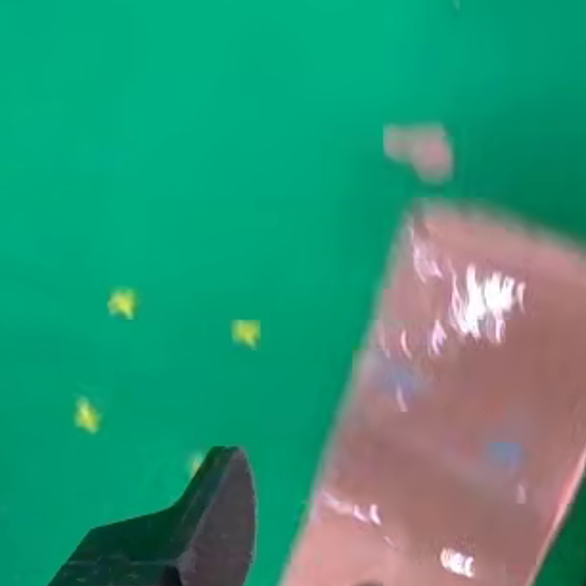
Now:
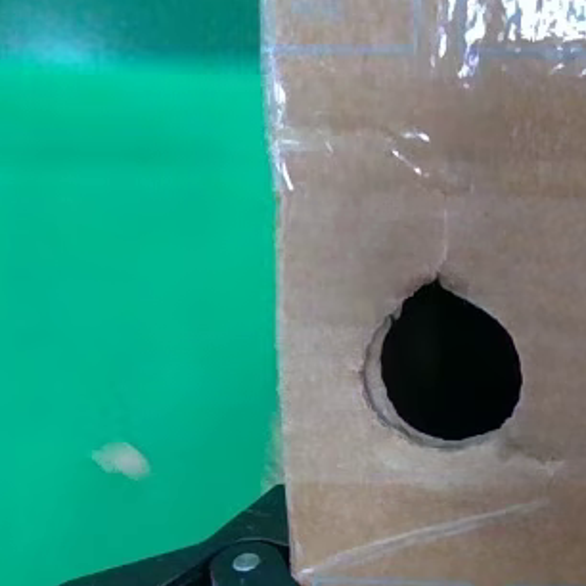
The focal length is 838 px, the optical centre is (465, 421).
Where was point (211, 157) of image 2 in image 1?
out of view
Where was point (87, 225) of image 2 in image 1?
out of view
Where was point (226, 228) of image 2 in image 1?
out of view
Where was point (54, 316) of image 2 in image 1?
out of view
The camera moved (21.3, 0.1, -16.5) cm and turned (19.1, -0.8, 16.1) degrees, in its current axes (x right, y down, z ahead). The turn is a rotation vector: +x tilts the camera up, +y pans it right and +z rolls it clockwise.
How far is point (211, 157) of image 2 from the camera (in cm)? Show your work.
Match in image 1: out of view, so can't triangulate
Depth by eye ≈ 55.9 cm
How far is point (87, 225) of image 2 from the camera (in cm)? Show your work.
Match in image 1: out of view, so can't triangulate
Depth by eye ≈ 56.2 cm
